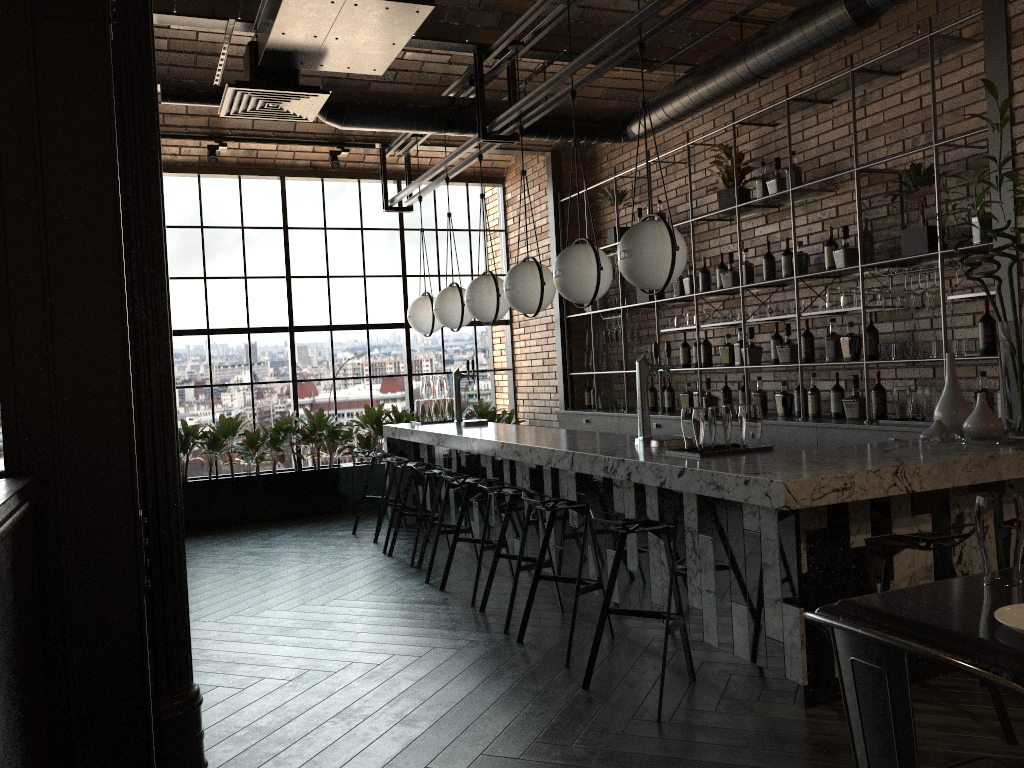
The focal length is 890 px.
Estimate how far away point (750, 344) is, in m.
6.385
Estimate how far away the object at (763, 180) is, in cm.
624.7
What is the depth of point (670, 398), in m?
7.472
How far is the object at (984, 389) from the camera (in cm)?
471.8
